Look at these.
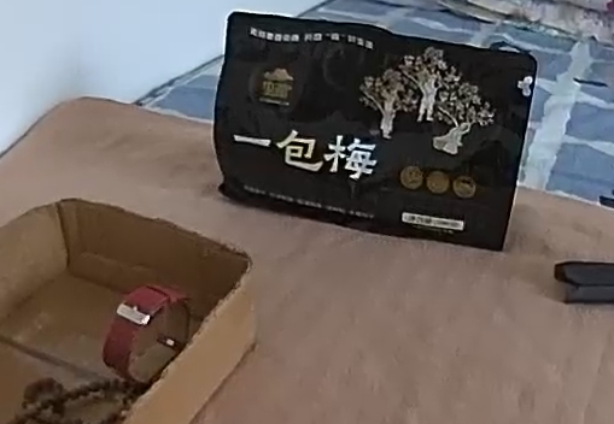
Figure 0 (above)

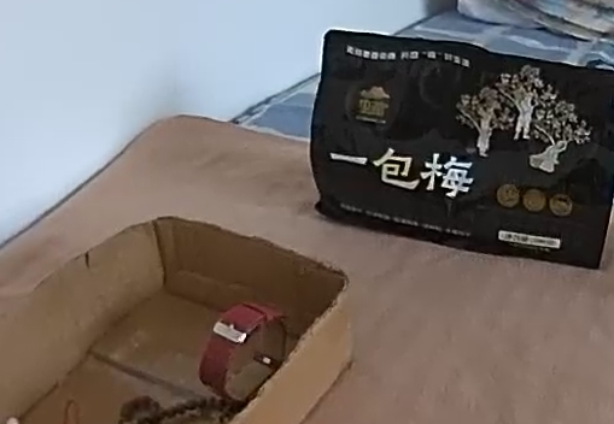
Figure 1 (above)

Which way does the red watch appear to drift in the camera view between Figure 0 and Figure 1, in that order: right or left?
right

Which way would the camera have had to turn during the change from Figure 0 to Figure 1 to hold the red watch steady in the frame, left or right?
right

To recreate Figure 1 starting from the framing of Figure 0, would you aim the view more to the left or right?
left

